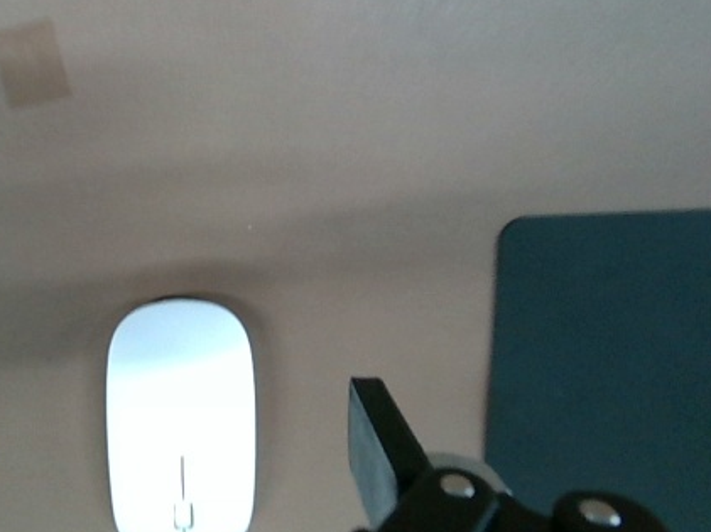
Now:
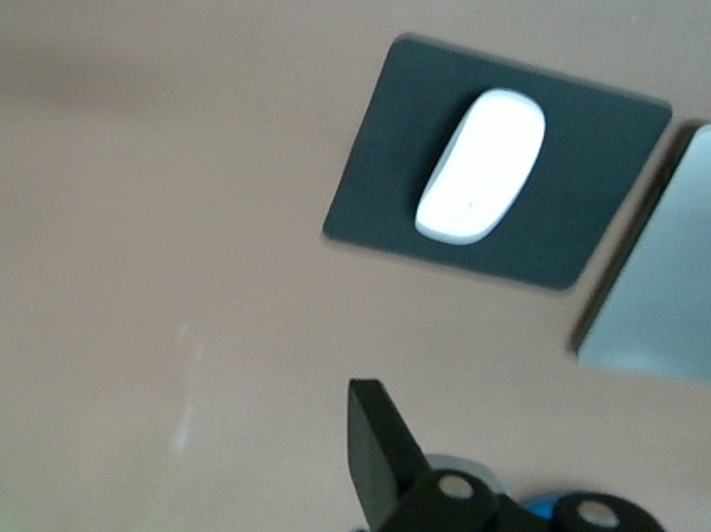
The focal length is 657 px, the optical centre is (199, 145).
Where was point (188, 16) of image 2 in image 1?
[173, 291]
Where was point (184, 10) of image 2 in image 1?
[165, 285]
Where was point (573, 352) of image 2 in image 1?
out of view
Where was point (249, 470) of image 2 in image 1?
out of view
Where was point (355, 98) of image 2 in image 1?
[463, 338]
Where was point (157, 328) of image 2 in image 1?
out of view
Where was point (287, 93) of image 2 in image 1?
[357, 360]
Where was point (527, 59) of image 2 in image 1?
[706, 208]
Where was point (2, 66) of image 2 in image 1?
out of view
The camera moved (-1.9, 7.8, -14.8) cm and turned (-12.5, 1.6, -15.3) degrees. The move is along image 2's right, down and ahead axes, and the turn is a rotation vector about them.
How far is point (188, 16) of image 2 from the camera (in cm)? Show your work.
Match in image 1: (173, 291)
Lens distortion: small
Corrected for the turn = (173, 291) rotated by (12.5, -1.6, 15.3) degrees = (138, 133)
Disparity in y = 133 - 16 = 117 px
Pixels from centre = 133 - 145 = -12 px
Depth = (focal length · move down - pixels from centre · move ahead) / disparity = (657 · 7.8 - (-12) · (-14.8)) / 117 = (5124.6 - 177.6) / 117 = 4947 / 117 = 42.3 cm
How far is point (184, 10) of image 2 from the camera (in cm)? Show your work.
Match in image 1: (165, 285)
Lens distortion: small
Corrected for the turn = (165, 285) rotated by (12.5, -1.6, 15.3) degrees = (131, 125)
Disparity in y = 125 - 10 = 115 px
Pixels from centre = 125 - 145 = -20 px
Depth = (focal length · move down - pixels from centre · move ahead) / disparity = (657 · 7.8 - (-20) · (-14.8)) / 115 = (5124.6 - 296) / 115 = 4828.6 / 115 = 42.0 cm
